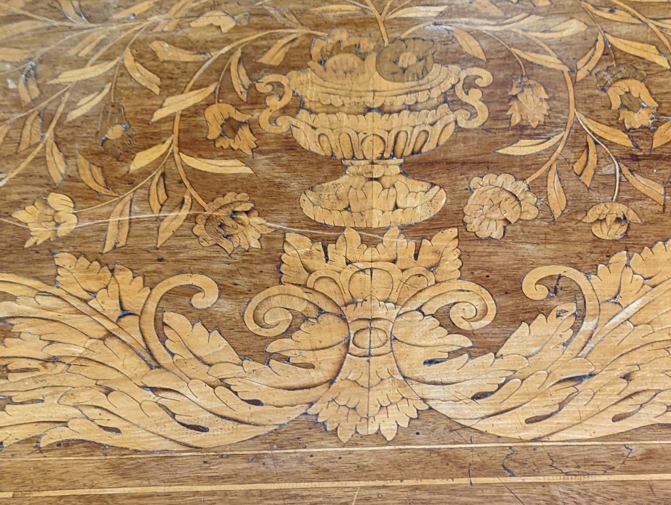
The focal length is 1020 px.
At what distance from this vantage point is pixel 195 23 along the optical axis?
901 mm

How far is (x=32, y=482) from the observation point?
639 millimetres

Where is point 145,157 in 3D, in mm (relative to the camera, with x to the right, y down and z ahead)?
(-146, -72, 805)

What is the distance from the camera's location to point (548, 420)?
2.08 ft

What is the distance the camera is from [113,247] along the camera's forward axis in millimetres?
751

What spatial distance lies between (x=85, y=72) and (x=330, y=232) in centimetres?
27

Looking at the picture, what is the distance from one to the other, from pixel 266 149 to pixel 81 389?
0.79 feet

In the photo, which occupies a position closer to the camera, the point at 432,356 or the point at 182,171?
the point at 432,356

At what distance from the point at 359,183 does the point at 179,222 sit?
137 millimetres

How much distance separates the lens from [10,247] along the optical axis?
0.76m

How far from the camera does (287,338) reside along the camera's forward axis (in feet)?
2.26

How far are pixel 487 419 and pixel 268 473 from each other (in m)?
0.14

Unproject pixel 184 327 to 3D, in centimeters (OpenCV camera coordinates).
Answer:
(-10, 5, 70)

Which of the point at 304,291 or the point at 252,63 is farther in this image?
the point at 252,63

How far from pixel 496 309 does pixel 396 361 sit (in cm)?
8

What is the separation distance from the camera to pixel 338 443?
25.2 inches

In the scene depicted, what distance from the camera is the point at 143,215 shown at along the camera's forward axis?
770 mm

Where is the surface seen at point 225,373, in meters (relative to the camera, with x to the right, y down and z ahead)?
(-0.07, 0.08, 0.68)

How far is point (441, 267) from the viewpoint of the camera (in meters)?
0.71

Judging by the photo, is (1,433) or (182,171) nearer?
(1,433)

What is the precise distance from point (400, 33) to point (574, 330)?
33cm
